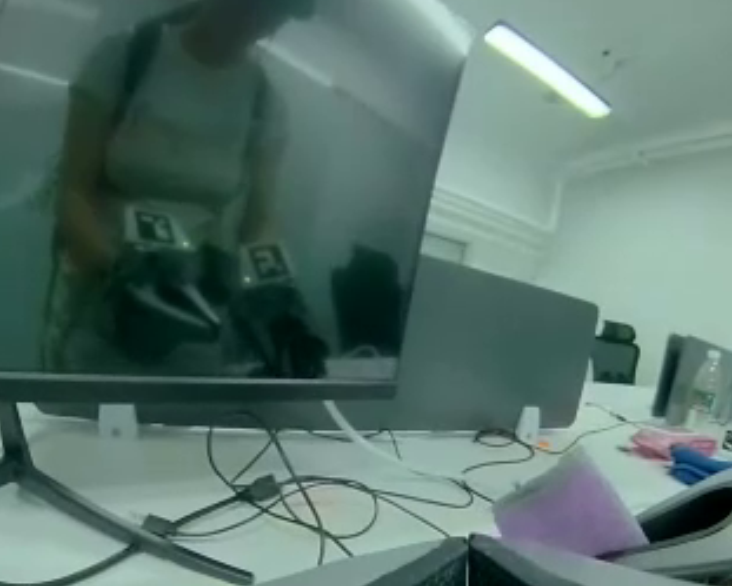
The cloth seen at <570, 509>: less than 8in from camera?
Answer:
Yep
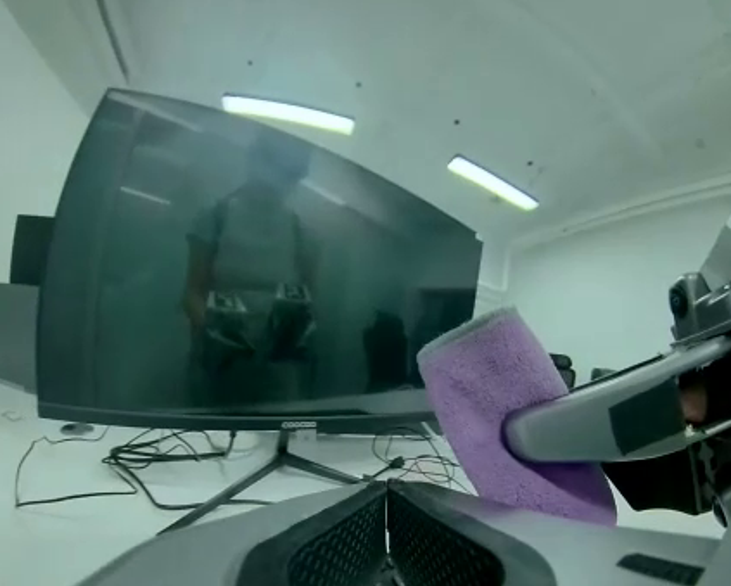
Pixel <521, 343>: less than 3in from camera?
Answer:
Nope
